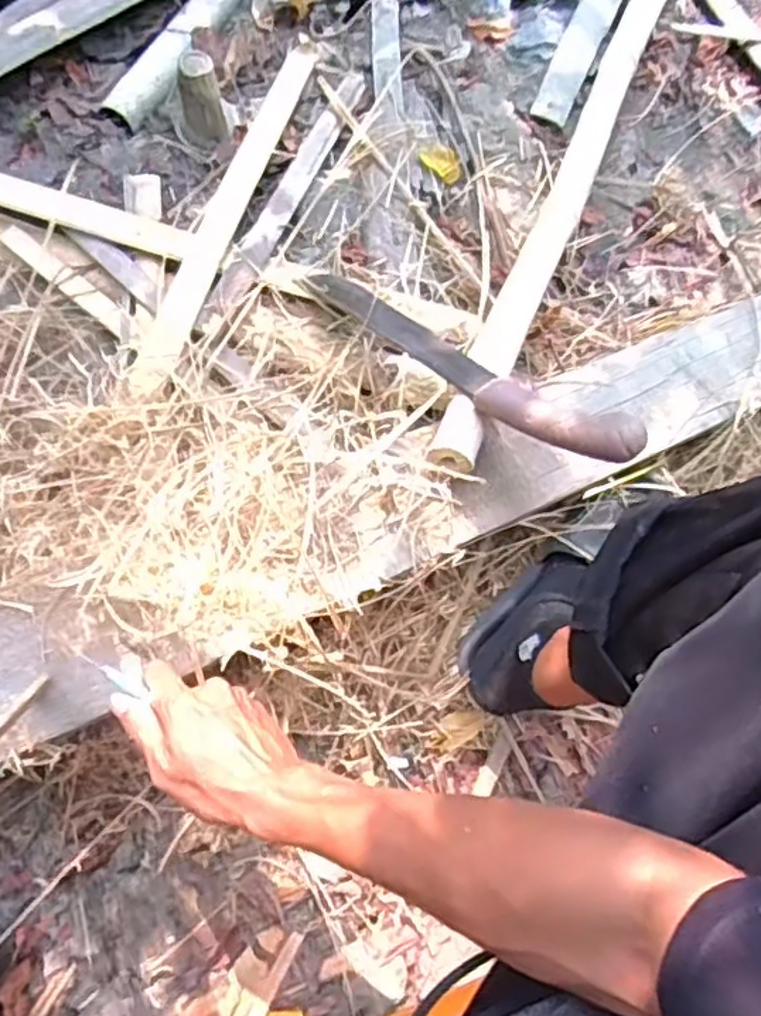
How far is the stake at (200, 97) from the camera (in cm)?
85.5
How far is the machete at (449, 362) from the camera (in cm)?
67.2
